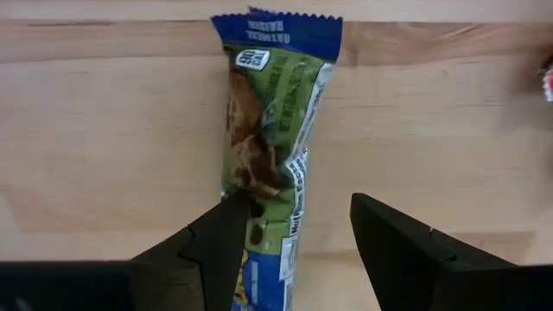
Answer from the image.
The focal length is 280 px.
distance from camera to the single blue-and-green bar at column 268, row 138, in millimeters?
98
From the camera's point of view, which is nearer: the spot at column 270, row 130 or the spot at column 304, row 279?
spot at column 270, row 130
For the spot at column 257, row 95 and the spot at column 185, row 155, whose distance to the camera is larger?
spot at column 185, row 155
